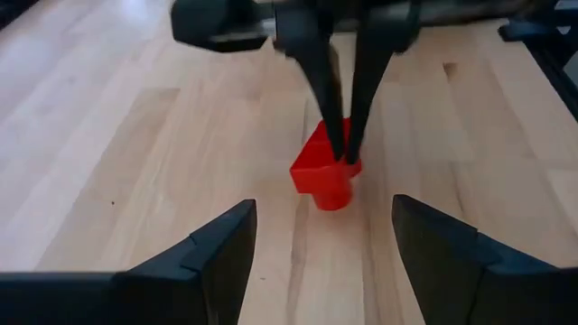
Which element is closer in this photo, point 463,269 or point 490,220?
point 463,269

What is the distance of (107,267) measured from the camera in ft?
0.684

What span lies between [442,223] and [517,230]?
0.170m

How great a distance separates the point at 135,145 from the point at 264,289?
188mm

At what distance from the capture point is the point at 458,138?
0.836 feet

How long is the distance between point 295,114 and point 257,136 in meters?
0.045

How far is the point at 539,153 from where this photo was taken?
23.9 centimetres

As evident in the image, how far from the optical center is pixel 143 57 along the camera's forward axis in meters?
0.376

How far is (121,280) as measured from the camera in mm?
39

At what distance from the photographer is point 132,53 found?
0.383 metres

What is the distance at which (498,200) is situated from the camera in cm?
21.6

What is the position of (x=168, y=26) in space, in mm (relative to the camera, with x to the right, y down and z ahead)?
(-178, -201, 420)

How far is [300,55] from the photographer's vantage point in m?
0.153

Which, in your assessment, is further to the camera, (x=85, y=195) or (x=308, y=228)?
(x=85, y=195)

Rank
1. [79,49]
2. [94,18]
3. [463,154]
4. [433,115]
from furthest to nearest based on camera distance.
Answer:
[94,18], [79,49], [433,115], [463,154]

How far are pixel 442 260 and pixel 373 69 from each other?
106 mm

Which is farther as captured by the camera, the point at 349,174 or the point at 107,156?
the point at 107,156

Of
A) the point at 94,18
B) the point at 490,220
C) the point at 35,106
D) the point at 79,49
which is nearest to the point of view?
the point at 490,220

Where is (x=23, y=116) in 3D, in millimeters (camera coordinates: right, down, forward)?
(-297, -54, 322)

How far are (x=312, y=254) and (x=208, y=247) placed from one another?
143mm

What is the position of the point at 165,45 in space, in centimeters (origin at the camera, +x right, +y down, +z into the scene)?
(-16.8, -16.1, 38.9)

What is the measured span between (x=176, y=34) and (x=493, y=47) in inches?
13.63

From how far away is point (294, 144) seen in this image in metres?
0.264
